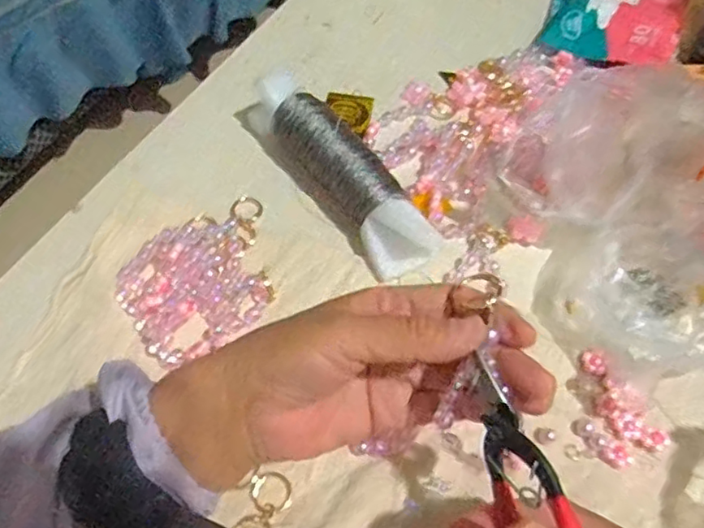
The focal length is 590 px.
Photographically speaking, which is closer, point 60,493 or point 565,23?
point 60,493

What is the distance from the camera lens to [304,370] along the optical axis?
0.26 meters

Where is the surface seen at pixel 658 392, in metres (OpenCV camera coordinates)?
(0.182, 0.077, 0.363)

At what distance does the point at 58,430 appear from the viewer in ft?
0.90

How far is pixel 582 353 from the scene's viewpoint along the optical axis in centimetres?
37.5

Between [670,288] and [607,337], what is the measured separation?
0.07m

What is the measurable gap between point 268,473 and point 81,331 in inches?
5.87

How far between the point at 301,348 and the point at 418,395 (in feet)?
0.24

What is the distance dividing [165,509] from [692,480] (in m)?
0.29

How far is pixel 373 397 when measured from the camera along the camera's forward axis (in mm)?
297

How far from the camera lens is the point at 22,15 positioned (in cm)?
80.5

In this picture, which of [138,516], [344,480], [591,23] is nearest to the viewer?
[138,516]

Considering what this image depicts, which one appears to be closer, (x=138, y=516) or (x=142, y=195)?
(x=138, y=516)

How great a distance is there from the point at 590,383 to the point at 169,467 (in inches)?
9.90

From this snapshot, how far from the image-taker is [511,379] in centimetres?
26.1

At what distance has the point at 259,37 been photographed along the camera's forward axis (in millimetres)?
516

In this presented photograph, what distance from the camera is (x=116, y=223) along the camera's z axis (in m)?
0.41

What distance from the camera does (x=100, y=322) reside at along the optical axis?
0.37 meters

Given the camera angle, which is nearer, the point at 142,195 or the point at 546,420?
the point at 546,420

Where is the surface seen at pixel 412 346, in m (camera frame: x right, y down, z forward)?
(0.026, 0.035, 0.255)

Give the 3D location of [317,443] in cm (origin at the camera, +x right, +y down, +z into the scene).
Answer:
(-1.7, 8.6, 28.4)

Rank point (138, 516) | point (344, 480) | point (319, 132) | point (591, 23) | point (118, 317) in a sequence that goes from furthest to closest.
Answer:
1. point (591, 23)
2. point (319, 132)
3. point (118, 317)
4. point (344, 480)
5. point (138, 516)

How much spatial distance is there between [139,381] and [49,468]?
0.176 ft
